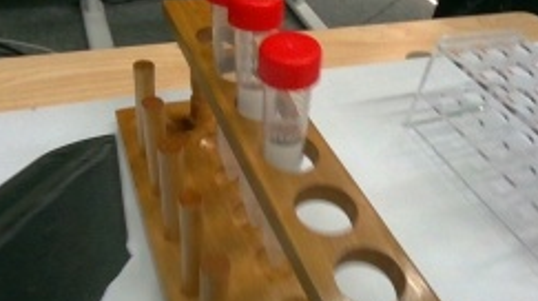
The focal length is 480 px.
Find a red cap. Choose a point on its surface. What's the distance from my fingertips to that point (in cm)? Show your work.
Where the fingertips would meet: at (348, 170), depth: about 11.4 cm
Red cap: at (288, 49), depth: about 15.5 cm
Forward = object depth - fingertip depth = 15.5 - 11.4 = 4.1 cm
Right of the fingertips: about -1.6 cm
Down from the fingertips: about -3.6 cm
Total distance = sqrt(forward^2 + right^2 + down^2) = sqrt(4.1^2 + (-1.6)^2 + (-3.6)^2) = 5.7 cm
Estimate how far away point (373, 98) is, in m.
0.382
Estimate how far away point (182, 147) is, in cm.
19.6
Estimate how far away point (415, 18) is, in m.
2.020
